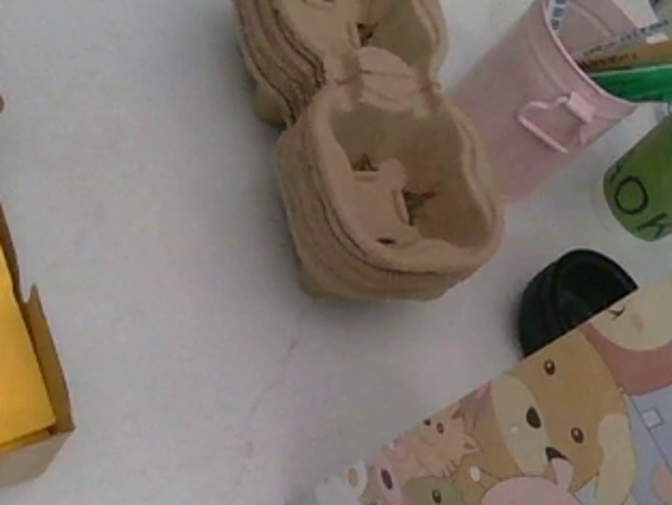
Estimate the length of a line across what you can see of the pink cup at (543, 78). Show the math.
Real size ≈ 8.3 cm
Endpoints: (507, 33), (593, 140)
Size in the image = √((593 - 507)² + (140 - 33)²) = 137 px
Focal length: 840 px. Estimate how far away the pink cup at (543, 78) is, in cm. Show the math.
Distance = focal length · real size / size in the image = 840 · 8.3 / 137 = 50.9 cm
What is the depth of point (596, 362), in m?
0.24
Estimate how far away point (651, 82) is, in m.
0.48
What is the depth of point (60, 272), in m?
0.39
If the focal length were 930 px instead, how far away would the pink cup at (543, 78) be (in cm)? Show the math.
Distance = focal length · real size / size in the image = 930 · 8.3 / 137 = 56.3 cm
